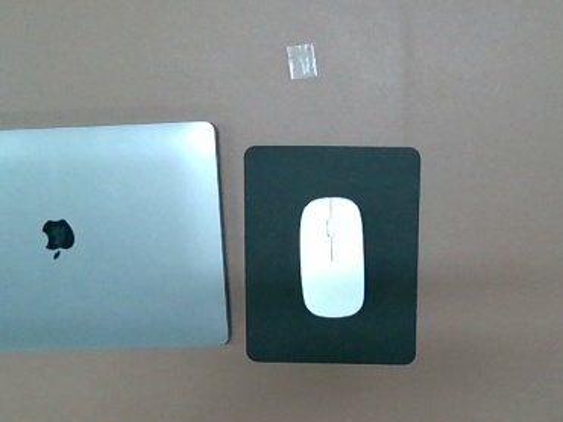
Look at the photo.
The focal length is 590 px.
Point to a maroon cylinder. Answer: I can't answer that: there isn't a maroon cylinder in the photo.
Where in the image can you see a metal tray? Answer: I can't tell, because I don't see any metal tray.
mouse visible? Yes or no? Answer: yes
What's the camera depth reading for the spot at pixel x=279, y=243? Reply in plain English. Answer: The spot at pixel x=279, y=243 sits about 0.557 meters away.
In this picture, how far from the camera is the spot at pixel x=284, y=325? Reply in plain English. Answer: Its depth is about 0.565 meters.
